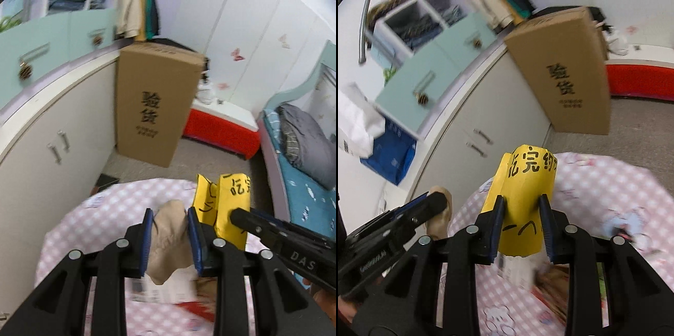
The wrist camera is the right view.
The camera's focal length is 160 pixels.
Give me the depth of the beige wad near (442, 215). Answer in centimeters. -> Around 13.9 centimeters.
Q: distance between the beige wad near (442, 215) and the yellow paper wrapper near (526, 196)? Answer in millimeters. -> Around 84 millimeters.
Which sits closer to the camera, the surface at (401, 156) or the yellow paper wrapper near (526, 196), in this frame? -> The yellow paper wrapper near (526, 196).
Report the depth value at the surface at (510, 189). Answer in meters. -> Around 0.114 meters.
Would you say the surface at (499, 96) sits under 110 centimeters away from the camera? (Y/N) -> Y.
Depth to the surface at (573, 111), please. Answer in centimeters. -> Around 93.5 centimeters.
